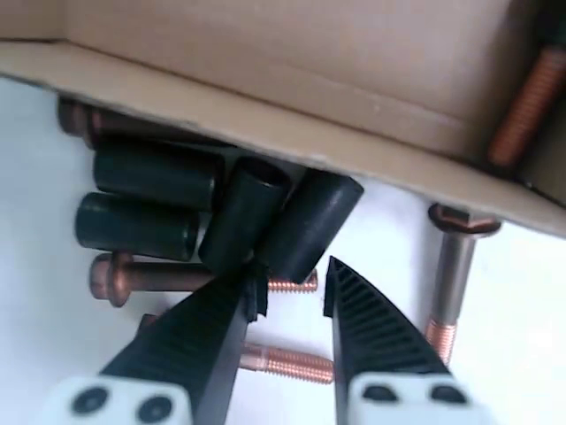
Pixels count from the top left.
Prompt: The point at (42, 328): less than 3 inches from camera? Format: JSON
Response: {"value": false}

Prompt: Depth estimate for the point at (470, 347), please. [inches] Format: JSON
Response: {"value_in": 5.8}

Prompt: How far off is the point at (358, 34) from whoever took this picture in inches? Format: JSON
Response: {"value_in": 4.3}

